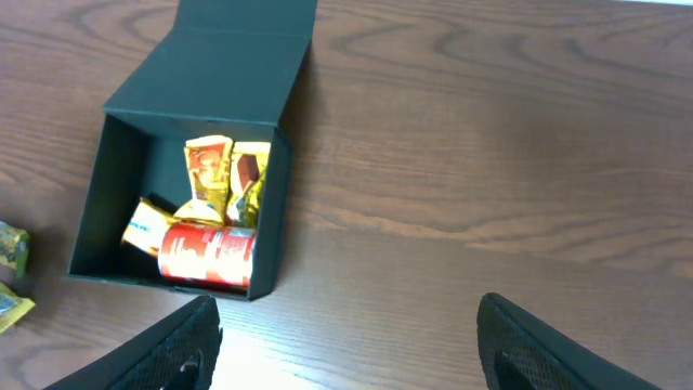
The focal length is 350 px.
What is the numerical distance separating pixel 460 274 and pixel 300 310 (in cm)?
19.1

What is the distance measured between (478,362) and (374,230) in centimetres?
18.6

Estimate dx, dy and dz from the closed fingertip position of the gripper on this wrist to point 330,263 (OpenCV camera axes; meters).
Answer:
(-0.015, 0.049, 0.324)

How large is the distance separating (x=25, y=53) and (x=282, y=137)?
0.427 m

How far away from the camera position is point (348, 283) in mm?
413

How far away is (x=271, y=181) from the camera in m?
0.380

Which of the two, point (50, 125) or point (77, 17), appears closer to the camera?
point (50, 125)

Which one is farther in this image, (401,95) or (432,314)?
(401,95)

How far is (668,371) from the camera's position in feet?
1.228

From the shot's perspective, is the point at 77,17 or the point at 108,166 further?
the point at 77,17

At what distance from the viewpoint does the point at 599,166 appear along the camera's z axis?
42.0 centimetres

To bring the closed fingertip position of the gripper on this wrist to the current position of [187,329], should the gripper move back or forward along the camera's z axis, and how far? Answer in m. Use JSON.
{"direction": "back", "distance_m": 0.018}

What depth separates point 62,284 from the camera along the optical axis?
0.435 m

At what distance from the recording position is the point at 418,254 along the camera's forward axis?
41.4 centimetres

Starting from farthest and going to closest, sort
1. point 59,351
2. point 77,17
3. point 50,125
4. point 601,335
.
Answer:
point 77,17 > point 50,125 > point 59,351 > point 601,335

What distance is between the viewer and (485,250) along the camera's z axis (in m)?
0.410

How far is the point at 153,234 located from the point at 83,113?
217 mm

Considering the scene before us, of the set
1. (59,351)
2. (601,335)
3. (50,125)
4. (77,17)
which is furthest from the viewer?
(77,17)

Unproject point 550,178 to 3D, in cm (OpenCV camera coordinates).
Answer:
(25.0, -1.8, 42.1)

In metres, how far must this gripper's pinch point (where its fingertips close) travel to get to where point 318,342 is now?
0.338

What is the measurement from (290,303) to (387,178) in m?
0.189

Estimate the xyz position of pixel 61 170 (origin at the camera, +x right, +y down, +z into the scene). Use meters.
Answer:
(-0.377, -0.030, 0.465)

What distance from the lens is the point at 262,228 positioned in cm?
36.5

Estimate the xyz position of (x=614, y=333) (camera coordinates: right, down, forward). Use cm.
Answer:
(30.0, 15.5, 38.4)

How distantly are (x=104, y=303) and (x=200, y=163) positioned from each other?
0.212 meters

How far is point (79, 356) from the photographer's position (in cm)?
41.6

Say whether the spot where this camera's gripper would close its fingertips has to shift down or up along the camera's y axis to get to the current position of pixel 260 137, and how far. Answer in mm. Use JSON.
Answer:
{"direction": "up", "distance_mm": 99}
